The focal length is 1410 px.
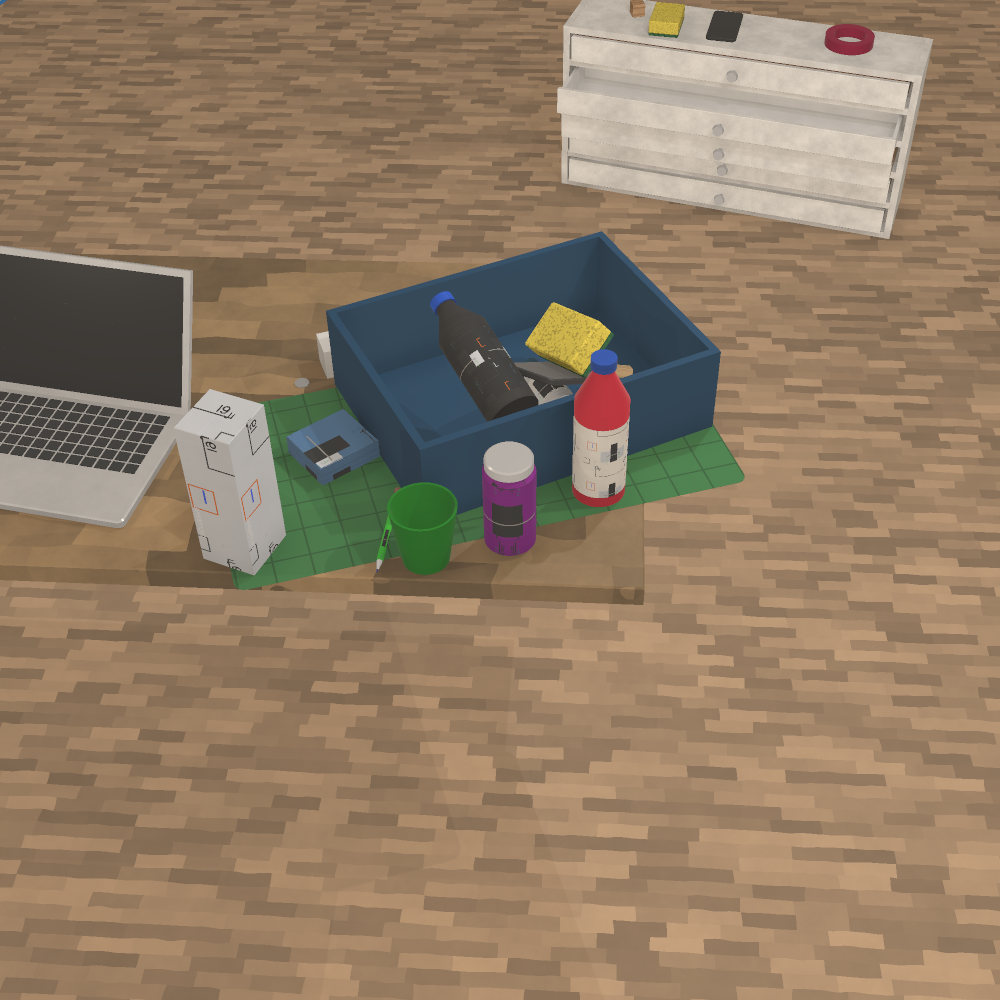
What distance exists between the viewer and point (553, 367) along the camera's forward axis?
1.78m

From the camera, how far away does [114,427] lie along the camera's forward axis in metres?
1.80

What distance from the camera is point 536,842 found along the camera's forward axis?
2261mm

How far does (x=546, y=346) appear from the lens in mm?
1782

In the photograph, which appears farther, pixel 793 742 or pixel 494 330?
pixel 793 742

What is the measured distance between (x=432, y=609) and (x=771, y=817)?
732 millimetres

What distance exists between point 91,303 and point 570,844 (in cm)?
112.3

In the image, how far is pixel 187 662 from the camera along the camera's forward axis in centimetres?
254.6

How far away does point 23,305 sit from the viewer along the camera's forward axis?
5.960ft

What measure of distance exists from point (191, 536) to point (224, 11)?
130.20 inches

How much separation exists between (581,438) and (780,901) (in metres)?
0.94

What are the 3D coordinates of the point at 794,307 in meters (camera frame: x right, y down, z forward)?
(0.691, -0.451, 3.301)

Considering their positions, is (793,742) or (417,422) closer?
(417,422)

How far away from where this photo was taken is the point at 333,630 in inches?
102.19

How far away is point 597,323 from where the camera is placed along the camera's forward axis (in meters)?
1.74

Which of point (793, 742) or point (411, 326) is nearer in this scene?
point (411, 326)

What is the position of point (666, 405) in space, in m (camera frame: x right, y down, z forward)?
(0.205, -0.116, 1.732)
